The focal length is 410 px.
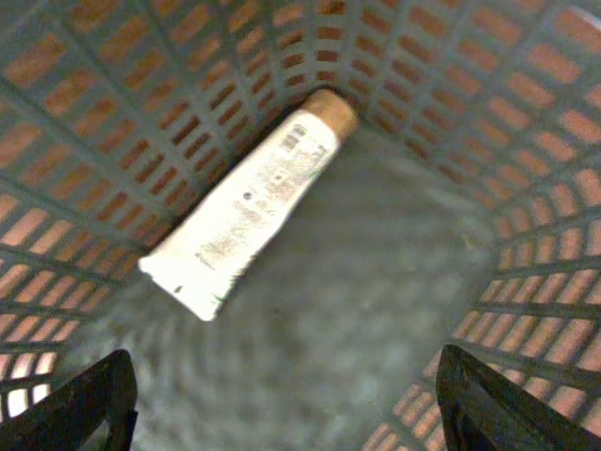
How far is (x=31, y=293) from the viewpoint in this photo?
10.41 inches

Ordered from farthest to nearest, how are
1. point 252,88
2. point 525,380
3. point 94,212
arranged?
point 252,88, point 94,212, point 525,380

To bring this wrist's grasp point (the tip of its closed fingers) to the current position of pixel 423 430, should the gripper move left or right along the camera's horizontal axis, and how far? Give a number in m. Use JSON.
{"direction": "right", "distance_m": 0.082}

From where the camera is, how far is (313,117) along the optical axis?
327 mm

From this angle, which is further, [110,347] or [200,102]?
[110,347]

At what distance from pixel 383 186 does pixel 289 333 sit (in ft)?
0.493

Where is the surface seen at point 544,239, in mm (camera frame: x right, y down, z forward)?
(166, 10, 280)

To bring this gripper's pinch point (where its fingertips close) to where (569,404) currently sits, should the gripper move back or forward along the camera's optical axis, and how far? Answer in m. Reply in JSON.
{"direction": "forward", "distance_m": 0.073}

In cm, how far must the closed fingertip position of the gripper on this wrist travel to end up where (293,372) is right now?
24.4

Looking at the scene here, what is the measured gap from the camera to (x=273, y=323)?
336 mm

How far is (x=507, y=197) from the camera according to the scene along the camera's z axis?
0.306 meters

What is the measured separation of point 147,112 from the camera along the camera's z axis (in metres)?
0.243

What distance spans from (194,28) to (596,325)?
10.15 inches

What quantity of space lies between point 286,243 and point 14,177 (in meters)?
0.206

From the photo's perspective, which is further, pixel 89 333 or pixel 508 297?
pixel 89 333

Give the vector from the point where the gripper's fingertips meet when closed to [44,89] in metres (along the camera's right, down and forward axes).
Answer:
(-0.114, -0.096, 0.087)

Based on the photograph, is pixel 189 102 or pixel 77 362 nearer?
pixel 189 102

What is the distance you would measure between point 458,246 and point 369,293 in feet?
0.285

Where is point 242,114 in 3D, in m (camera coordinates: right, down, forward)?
(-0.047, -0.088, 0.323)

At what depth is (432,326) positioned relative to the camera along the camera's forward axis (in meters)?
0.336

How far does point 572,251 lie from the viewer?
247 mm

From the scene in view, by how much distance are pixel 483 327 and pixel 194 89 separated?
25.3 centimetres

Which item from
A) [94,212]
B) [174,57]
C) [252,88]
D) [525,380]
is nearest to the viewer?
[525,380]

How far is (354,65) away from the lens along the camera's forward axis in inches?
12.37

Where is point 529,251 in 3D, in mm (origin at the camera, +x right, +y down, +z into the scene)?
(163, 18, 293)

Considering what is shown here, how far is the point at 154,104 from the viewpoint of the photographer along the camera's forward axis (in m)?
0.244
